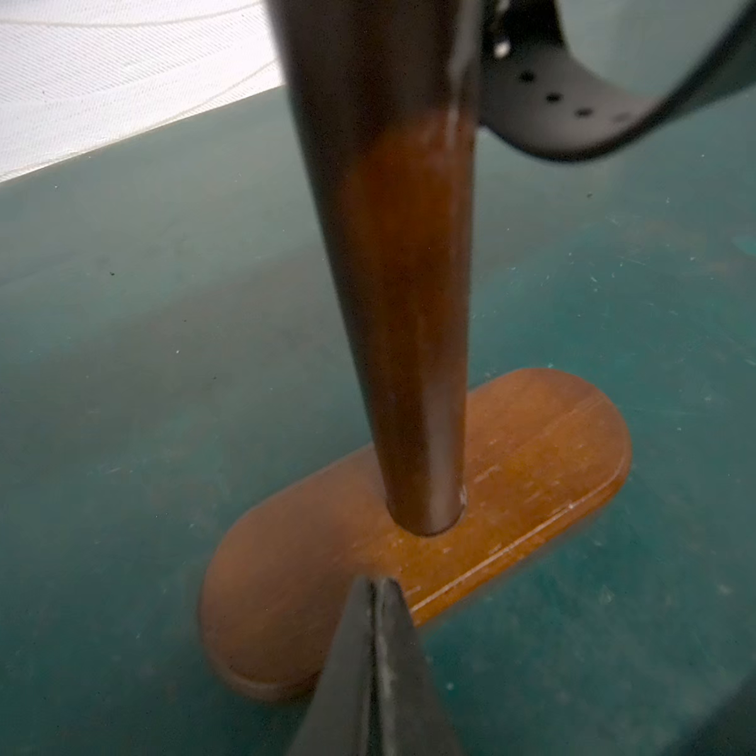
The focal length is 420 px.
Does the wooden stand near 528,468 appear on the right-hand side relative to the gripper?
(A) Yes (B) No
(A)

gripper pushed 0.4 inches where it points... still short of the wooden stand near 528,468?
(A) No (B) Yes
(B)

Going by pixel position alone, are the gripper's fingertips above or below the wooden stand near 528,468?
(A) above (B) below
(B)

